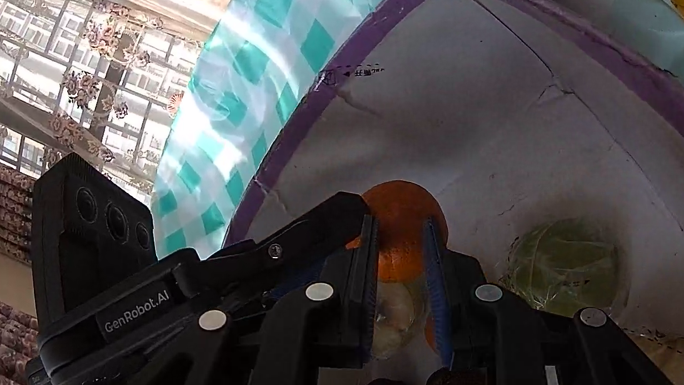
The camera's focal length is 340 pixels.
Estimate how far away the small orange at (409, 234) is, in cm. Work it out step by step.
Actual span ≈ 4.2 cm
Endpoints: (399, 180), (417, 277)
Span in pixels = √((417 - 399)² + (277 - 180)²) = 99 px
Depth = focal length · actual span / span in pixels = 340 · 4.2 / 99 = 14.4 cm
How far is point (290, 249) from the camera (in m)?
0.11
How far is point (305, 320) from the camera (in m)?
0.07
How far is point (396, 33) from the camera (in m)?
0.15
